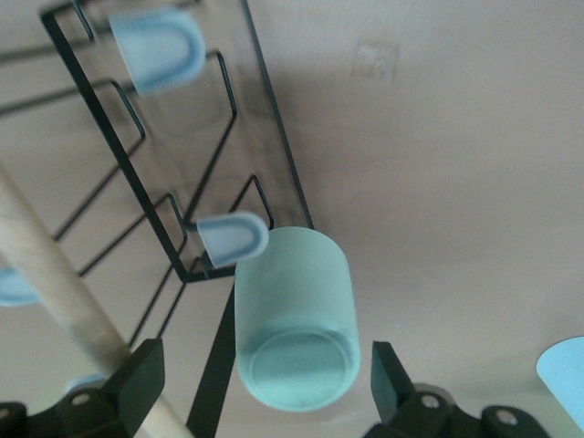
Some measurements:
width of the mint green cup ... 2.4 inches
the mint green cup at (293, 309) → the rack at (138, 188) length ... 7.4 inches
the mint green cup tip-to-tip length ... 3.9 inches
